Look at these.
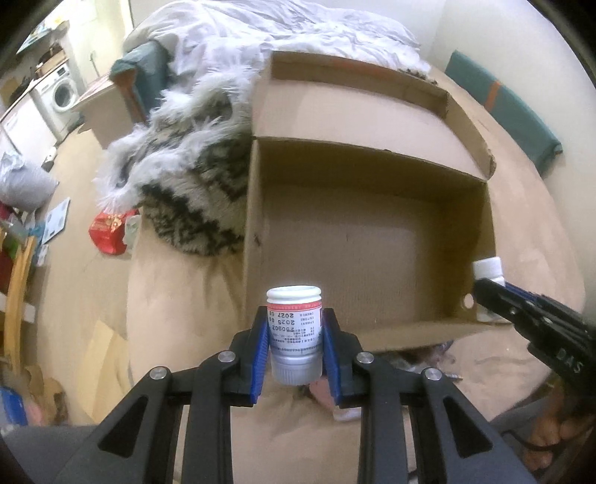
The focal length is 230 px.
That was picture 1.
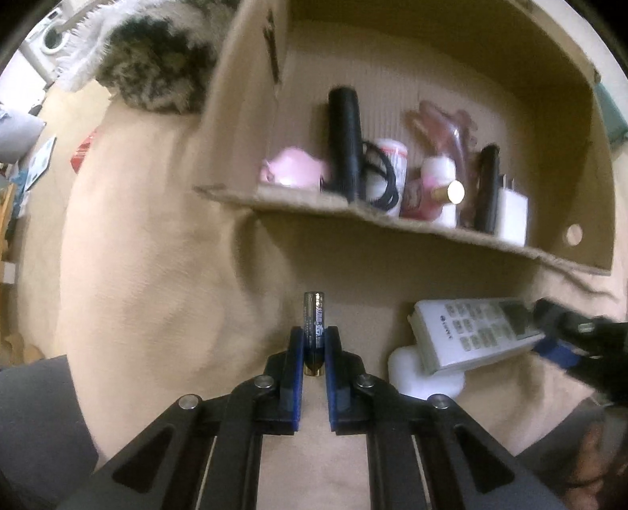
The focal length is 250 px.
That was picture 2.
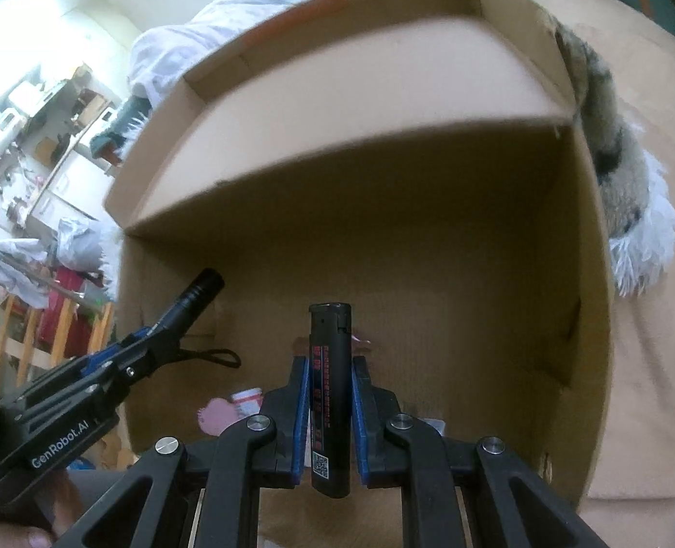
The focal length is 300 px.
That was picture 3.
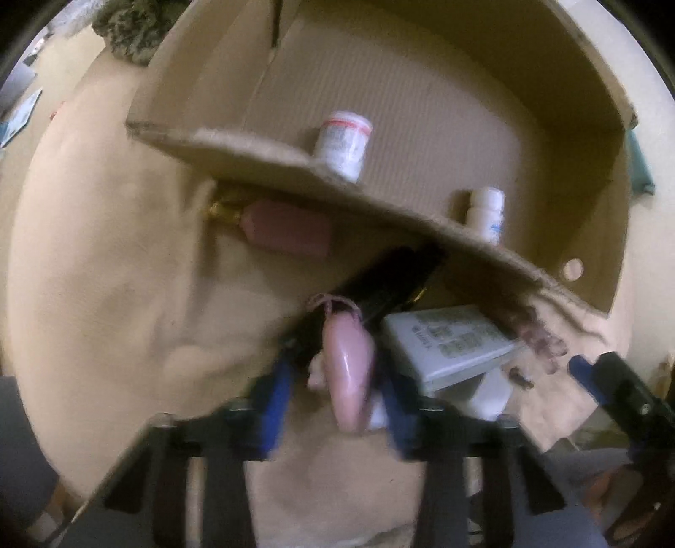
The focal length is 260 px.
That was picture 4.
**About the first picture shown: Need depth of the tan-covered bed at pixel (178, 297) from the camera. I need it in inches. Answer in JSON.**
{"answer_in": 10.4}

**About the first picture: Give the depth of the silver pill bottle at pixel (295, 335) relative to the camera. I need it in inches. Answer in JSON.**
{"answer_in": 3.6}

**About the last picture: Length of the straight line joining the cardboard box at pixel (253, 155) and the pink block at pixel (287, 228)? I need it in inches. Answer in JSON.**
{"answer_in": 3.0}

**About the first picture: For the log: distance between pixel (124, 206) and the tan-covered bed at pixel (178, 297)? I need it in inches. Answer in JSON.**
{"answer_in": 6.2}

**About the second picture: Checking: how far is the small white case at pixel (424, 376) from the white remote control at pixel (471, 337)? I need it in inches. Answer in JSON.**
{"answer_in": 1.4}

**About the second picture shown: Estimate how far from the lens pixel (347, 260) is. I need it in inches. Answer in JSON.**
{"answer_in": 5.6}

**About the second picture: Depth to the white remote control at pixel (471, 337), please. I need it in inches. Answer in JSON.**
{"answer_in": 4.4}

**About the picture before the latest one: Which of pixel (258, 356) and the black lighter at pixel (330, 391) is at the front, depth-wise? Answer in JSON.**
{"answer": "black lighter at pixel (330, 391)"}

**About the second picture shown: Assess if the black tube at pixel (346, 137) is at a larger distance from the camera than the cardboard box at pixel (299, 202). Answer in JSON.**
{"answer": true}

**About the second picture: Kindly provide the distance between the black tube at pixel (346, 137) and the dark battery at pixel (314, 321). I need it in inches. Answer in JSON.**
{"answer_in": 4.1}

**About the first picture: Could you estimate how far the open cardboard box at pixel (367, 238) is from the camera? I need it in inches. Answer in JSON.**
{"answer_in": 11.5}

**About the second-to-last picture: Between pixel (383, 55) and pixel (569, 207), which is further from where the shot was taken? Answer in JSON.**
{"answer": "pixel (383, 55)"}

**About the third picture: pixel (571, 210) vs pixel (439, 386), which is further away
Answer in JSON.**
{"answer": "pixel (439, 386)"}

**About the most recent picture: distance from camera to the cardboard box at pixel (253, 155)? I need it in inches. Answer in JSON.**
{"answer_in": 1.9}

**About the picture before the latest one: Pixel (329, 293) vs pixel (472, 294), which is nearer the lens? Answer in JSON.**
{"answer": "pixel (472, 294)"}

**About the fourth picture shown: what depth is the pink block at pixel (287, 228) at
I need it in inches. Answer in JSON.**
{"answer_in": 4.8}

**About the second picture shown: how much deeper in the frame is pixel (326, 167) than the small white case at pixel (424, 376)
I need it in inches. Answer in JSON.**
{"answer_in": 0.9}

